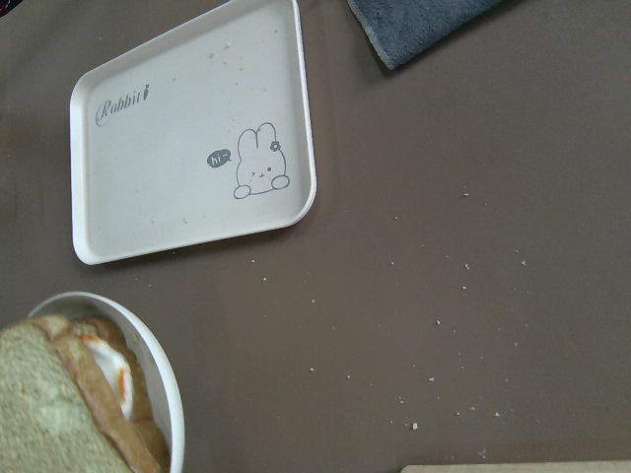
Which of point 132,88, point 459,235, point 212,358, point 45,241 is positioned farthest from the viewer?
point 45,241

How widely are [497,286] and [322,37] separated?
9.75 inches

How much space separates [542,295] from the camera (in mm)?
293

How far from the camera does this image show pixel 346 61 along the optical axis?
0.38 m

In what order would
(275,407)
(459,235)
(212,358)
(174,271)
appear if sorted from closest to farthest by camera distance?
(459,235)
(275,407)
(212,358)
(174,271)

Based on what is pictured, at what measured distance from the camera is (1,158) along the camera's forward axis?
618 millimetres

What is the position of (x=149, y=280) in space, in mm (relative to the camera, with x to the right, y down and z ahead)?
(-170, 46, 463)

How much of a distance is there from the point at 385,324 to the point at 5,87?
62.5 cm

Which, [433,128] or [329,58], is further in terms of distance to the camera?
[329,58]

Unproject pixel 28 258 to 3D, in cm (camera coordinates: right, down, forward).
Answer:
(-36.1, 3.0, 56.8)

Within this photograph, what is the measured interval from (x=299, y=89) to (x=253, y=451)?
31.3cm

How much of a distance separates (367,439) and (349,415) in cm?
2.2

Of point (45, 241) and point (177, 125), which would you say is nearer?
point (177, 125)

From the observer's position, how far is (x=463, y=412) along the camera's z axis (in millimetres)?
311

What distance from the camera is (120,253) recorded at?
48.2 cm

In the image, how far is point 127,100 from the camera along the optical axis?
499 mm

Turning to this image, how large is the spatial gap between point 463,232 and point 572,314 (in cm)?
8.5

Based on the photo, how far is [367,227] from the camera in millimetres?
355

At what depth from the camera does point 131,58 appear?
494 mm

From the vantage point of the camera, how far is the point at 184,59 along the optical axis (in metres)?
0.46

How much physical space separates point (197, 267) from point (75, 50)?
338mm

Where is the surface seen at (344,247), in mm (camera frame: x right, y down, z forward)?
(22, 10, 363)

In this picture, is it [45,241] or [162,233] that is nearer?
[162,233]
